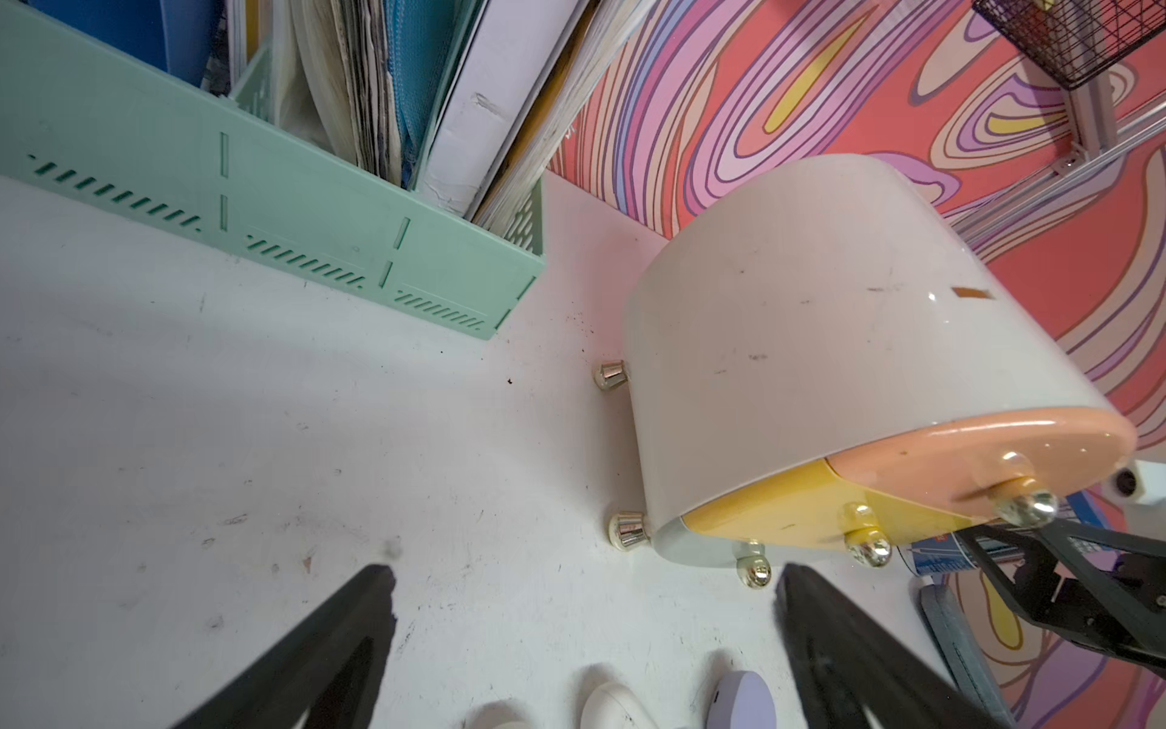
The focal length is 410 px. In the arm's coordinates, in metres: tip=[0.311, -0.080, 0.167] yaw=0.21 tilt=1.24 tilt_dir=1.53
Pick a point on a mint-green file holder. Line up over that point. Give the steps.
Mint-green file holder: pixel (115, 135)
Spot straight below the gripper: (393, 653)
Gap right in the picture ≈ -0.180 m
Gap up in the picture ≈ 0.160 m
Picture right, in the arm's axes = (cos(yaw), sin(yaw)) = (cos(0.21), sin(0.21)) = (0.978, 0.208)
Picture up, in the arm's axes = (-sin(yaw), cos(yaw)) = (-0.208, 0.978)
Move = gap right · picture right + gap up · picture up = -0.180 · (0.978, 0.208) + 0.160 · (-0.208, 0.978) = (-0.209, 0.119) m
Goal = tip + move = (0.311, -0.080) + (-0.209, 0.119) = (0.102, 0.039) m
Length of the move = √((-0.209)² + 0.119²) = 0.241 m
Already lined up (within 0.02 m)? 0.241 ≥ 0.02, so no
